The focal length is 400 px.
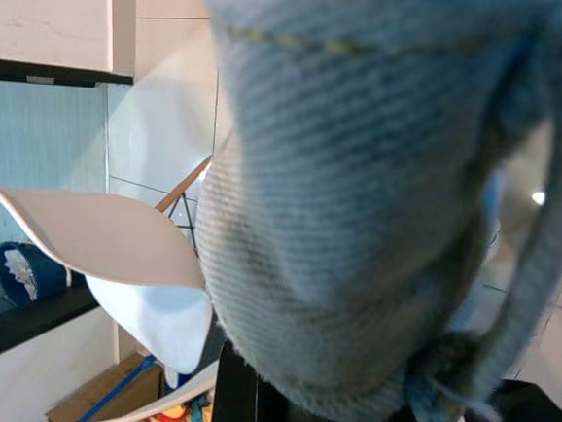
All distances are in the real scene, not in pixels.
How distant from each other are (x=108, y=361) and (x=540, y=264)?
1421 millimetres

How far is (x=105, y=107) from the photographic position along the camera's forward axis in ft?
4.103

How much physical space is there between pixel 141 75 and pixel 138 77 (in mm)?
15

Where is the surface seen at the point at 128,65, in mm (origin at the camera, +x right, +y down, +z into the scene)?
(-465, -444, 1188)

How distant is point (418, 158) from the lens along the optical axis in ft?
0.173

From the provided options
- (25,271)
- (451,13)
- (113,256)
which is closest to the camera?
(451,13)

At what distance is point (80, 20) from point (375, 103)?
1259mm

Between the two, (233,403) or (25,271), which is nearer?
(233,403)

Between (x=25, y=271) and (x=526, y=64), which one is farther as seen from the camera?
(x=25, y=271)

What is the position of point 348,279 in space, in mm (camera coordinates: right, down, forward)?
(10, 10, 57)

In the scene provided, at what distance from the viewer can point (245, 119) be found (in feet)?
0.180

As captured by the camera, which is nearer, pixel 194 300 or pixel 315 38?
pixel 315 38

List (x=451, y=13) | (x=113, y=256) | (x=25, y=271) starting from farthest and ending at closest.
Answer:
1. (x=25, y=271)
2. (x=113, y=256)
3. (x=451, y=13)

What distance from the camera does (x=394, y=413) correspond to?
0.065 metres

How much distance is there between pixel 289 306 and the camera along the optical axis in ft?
0.198

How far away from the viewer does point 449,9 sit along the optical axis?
0.047 m

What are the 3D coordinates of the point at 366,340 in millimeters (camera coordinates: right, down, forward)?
(13, 21, 62)

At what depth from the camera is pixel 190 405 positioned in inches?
23.10

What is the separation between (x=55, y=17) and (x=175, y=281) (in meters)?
0.812

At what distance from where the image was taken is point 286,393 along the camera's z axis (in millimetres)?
64

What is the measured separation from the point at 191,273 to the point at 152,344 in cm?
28.4

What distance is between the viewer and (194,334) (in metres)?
0.813

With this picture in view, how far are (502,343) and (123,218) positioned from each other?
71.8 cm
